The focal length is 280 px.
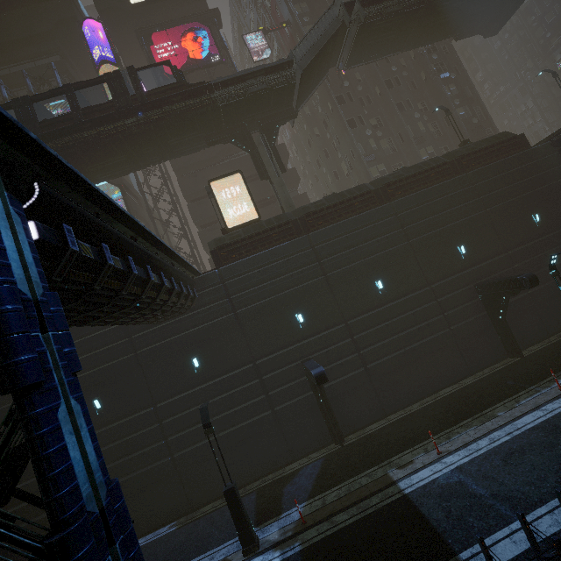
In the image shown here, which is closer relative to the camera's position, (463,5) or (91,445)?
(91,445)

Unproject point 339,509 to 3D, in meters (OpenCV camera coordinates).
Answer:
(2.34, 9.05, 11.07)

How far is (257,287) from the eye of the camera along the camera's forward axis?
1694cm

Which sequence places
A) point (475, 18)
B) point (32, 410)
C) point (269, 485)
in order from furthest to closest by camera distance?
point (475, 18) → point (269, 485) → point (32, 410)

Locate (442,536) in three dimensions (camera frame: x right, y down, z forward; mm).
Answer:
(4874, 7700, 8453)

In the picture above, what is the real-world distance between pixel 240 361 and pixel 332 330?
5788 millimetres

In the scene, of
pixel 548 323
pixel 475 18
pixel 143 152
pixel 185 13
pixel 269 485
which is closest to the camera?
pixel 269 485

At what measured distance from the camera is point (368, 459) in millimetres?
13375

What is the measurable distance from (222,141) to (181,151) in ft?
11.5

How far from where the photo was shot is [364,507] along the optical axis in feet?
35.0

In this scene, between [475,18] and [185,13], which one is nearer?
[475,18]

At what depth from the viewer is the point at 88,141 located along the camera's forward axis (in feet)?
60.7

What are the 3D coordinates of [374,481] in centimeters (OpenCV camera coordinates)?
(395, 844, 1177)

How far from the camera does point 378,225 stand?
18078 millimetres

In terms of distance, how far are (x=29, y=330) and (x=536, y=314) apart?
81.2ft

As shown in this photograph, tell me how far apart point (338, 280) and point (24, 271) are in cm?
1517

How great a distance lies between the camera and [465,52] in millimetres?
62281

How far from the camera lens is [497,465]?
10.1 metres

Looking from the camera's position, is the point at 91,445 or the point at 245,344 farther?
the point at 245,344

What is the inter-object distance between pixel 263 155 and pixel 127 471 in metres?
21.9

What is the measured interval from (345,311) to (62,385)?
49.8ft

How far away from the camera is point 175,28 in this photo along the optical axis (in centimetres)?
2925

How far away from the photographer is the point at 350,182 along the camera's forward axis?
3316 centimetres
